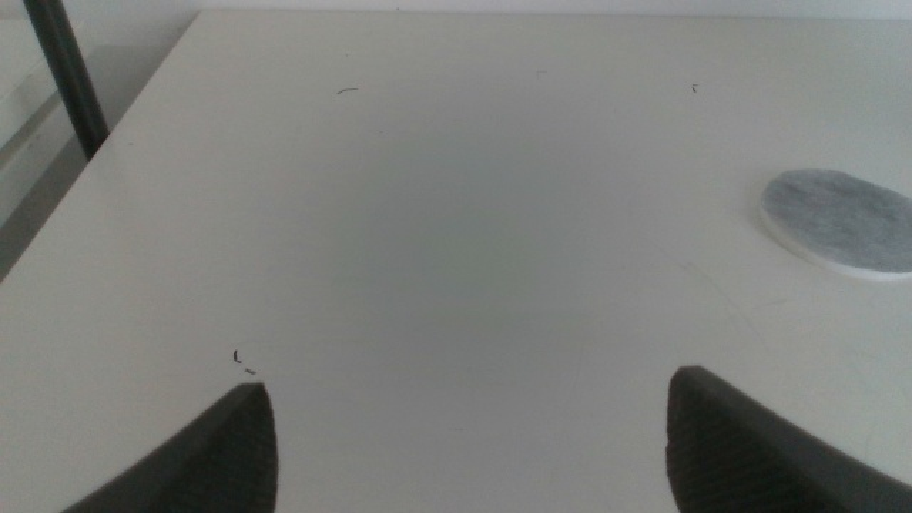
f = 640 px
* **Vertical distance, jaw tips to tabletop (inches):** 4.5
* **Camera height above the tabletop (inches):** 8.4
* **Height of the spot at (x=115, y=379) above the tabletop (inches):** 0.0
